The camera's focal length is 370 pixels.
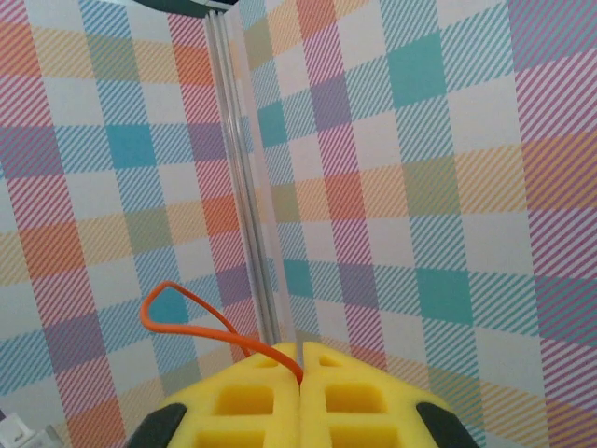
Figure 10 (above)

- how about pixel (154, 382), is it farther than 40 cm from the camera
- yes
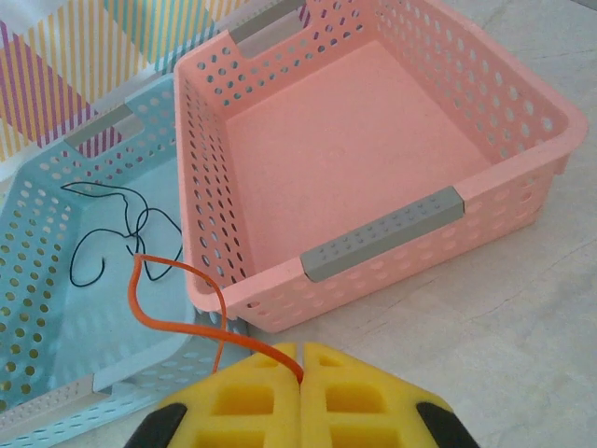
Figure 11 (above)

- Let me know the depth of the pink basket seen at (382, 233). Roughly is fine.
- about 17 cm
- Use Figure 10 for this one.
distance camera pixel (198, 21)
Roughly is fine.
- about 85 cm
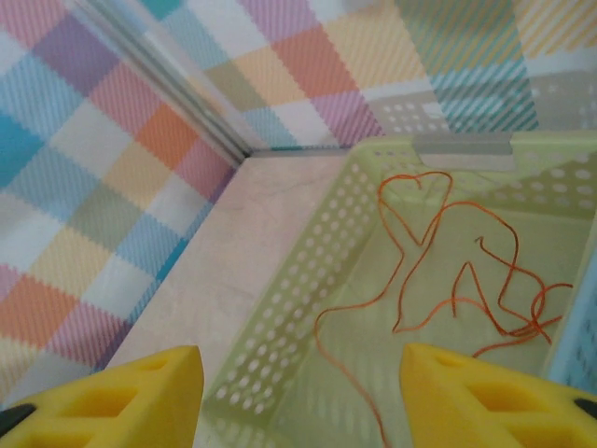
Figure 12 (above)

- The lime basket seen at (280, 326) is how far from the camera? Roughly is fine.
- about 33 cm
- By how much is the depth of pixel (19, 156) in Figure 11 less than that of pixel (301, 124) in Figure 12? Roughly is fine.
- 11 cm
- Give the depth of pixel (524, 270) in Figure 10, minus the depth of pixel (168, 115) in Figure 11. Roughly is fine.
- 10 cm
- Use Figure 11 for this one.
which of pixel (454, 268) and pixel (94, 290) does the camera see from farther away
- pixel (94, 290)
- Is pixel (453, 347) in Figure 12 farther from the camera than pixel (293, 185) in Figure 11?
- no
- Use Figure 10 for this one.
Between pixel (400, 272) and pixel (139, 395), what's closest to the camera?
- pixel (400, 272)
